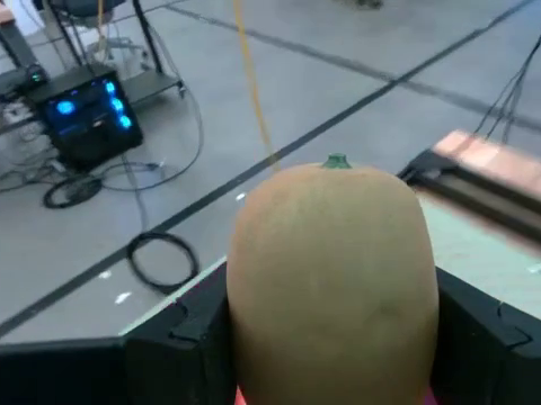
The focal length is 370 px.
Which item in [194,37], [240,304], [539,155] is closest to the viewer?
[240,304]

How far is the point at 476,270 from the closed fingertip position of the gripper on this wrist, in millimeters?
375

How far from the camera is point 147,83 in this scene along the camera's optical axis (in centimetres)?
259.8

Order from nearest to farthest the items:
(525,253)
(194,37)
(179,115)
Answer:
1. (525,253)
2. (179,115)
3. (194,37)

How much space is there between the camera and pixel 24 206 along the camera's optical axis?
2.028m

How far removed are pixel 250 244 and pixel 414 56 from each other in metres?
2.993

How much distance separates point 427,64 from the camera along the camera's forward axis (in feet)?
8.404

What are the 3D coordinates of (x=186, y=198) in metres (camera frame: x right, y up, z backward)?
(-0.422, 0.020, -1.880)

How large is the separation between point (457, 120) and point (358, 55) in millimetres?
1078

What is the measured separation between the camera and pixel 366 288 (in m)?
0.070

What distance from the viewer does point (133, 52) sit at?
9.918ft

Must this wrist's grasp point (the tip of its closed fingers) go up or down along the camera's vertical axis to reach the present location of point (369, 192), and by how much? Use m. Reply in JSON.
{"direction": "up", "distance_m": 0.022}

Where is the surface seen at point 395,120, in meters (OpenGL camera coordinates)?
(0.740, 0.485, -2.124)

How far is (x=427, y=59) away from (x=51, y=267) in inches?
106.00

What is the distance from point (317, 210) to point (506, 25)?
3696 mm

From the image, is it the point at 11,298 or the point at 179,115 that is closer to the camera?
the point at 11,298

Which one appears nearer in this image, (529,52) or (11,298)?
(11,298)

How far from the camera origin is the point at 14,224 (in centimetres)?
193.1

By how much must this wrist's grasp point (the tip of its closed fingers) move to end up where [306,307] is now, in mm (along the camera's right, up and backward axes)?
(-10, -1, 37)

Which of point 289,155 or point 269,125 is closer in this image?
point 289,155

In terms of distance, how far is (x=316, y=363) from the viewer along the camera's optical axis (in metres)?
0.071

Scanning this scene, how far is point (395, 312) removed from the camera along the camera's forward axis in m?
0.071

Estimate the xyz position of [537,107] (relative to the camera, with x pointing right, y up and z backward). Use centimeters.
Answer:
(160.4, 57.4, -208.6)

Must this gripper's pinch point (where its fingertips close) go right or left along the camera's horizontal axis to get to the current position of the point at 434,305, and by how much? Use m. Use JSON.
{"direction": "right", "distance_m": 0.019}

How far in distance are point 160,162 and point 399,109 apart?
4.806 ft

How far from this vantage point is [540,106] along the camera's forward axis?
6.854 ft

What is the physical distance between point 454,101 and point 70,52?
8.159ft
